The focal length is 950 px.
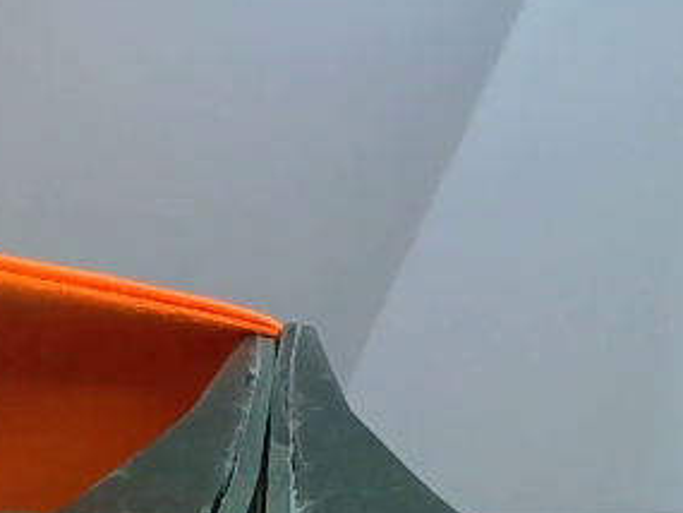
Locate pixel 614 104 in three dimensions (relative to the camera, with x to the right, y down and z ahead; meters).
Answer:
(0.214, -0.120, 0.744)

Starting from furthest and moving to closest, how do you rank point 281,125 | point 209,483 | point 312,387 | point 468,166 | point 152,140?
point 468,166 → point 281,125 → point 152,140 → point 312,387 → point 209,483

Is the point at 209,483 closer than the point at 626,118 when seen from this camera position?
Yes

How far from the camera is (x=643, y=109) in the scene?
72.7cm

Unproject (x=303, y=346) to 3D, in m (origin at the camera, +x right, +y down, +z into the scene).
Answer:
(-0.005, 0.013, 0.134)

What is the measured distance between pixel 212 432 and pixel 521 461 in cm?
63.2

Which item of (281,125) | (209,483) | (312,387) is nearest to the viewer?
(209,483)

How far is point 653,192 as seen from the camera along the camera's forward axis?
2.296 ft

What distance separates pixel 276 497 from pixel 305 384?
0.032 metres

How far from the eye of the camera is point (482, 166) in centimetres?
81.2

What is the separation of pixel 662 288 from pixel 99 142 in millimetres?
410

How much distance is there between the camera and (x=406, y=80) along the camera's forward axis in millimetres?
804

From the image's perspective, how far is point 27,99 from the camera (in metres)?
0.626

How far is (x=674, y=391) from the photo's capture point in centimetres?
64.3

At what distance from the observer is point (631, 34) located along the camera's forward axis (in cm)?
75.5

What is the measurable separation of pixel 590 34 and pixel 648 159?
0.439 feet

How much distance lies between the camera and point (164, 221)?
2.328 ft

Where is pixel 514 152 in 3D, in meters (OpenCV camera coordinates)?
(0.144, -0.088, 0.796)

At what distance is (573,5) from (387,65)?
6.64 inches

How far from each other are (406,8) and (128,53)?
0.248 m

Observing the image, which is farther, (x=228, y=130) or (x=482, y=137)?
(x=482, y=137)

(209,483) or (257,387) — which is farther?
(257,387)

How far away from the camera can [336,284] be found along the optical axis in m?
0.820
